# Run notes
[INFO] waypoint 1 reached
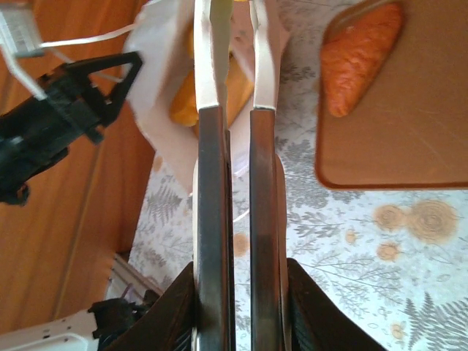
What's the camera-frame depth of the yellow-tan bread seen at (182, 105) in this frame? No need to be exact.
43 centimeters.

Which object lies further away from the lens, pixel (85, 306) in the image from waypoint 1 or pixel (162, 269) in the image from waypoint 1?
Pixel (85, 306) in the image from waypoint 1.

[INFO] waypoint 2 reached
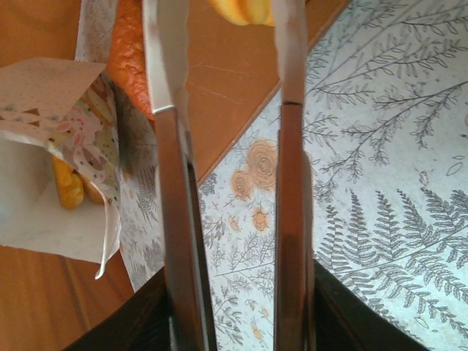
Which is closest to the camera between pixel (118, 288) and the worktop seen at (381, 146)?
The worktop seen at (381, 146).

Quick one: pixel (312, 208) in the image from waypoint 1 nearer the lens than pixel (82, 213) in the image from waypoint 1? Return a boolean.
True

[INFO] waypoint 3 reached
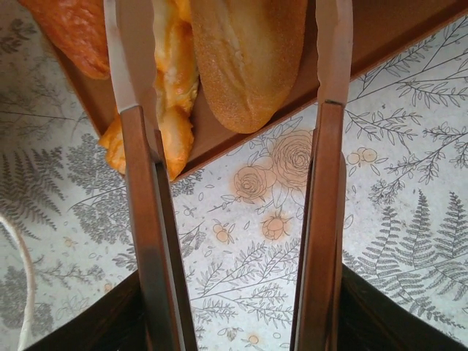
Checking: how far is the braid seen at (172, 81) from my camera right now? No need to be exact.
20 centimeters.

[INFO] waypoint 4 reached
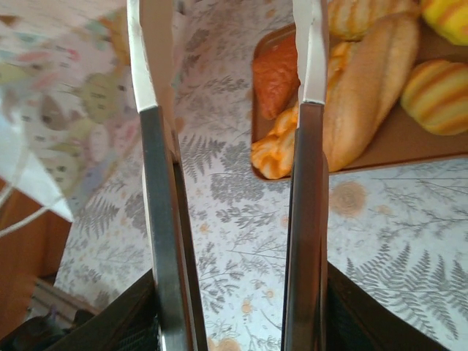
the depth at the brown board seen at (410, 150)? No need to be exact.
33 centimeters.

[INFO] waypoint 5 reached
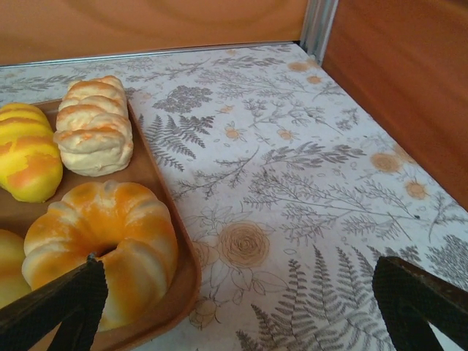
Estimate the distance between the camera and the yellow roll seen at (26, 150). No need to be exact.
22 centimeters.

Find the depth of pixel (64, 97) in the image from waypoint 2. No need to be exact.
35 centimeters.

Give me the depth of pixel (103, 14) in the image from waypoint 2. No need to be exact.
46 centimeters.

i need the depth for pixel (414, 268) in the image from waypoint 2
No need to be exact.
17 centimeters.

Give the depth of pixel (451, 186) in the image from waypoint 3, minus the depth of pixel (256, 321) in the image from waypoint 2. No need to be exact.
-14 centimeters.

